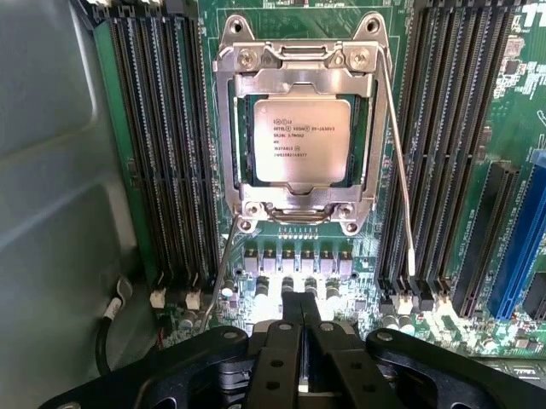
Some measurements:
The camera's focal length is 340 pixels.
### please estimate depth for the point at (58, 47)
128 mm

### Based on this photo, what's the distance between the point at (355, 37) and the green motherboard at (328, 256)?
106 mm

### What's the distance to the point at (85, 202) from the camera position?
149 mm

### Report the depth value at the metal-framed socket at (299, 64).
139 mm

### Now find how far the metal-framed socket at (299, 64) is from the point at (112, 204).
114 mm

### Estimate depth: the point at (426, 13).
128 mm

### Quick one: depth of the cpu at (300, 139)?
151 mm

